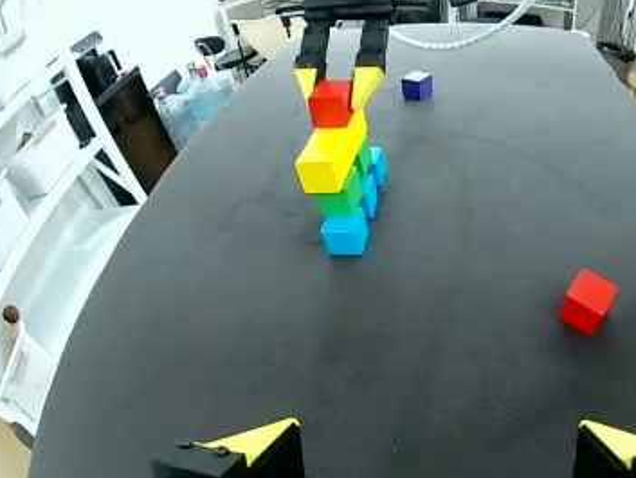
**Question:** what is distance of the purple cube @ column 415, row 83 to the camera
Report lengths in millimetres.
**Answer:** 472 millimeters.

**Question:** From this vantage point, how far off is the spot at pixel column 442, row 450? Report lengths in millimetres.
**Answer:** It's about 197 millimeters away.

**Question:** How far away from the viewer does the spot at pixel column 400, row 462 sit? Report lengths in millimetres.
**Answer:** It's roughly 200 millimeters from the lens.

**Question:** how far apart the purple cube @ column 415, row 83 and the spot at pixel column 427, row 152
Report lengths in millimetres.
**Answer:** Somewhere around 135 millimeters.

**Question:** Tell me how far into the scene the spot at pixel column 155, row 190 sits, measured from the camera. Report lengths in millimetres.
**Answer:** Around 525 millimeters.

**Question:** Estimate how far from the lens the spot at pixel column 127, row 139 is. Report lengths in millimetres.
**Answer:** I'd estimate 1757 millimeters.

